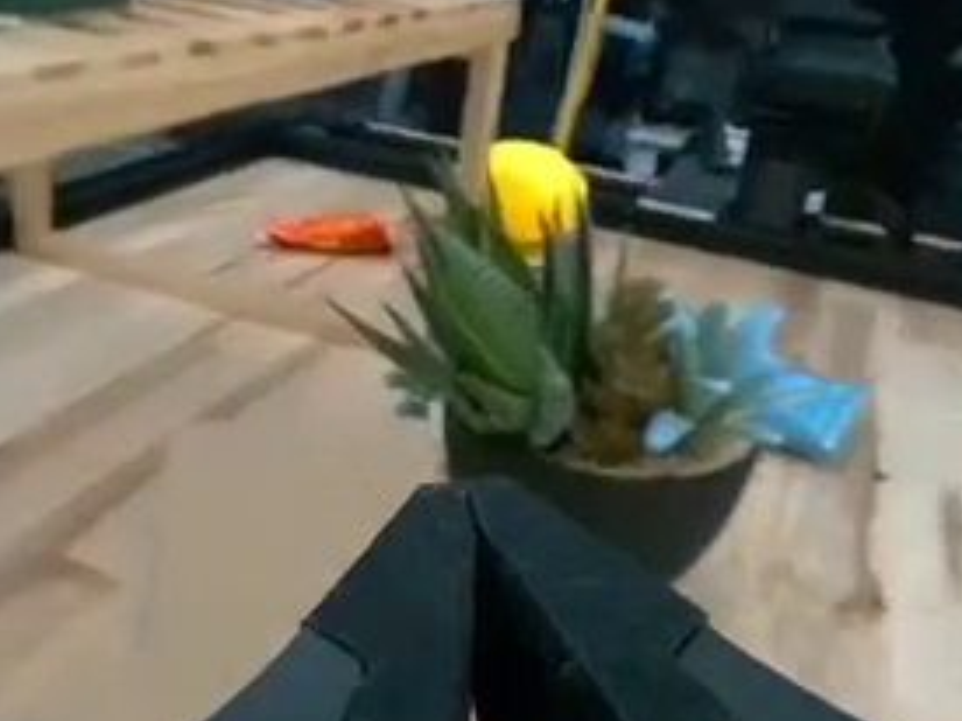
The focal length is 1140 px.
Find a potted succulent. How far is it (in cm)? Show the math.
Pixel: (606, 393)
Edge pixels: (406, 271), (739, 490)
Size in the image = √((739 - 406)² + (490 - 271)²) = 399 px
Physical size ≈ 12.2 cm
Distance = focal length · physical size / size in the image = 1140 · 12.2 / 399 = 34.9 cm
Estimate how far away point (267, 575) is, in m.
0.380
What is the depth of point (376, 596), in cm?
7.9
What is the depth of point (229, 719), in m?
0.064
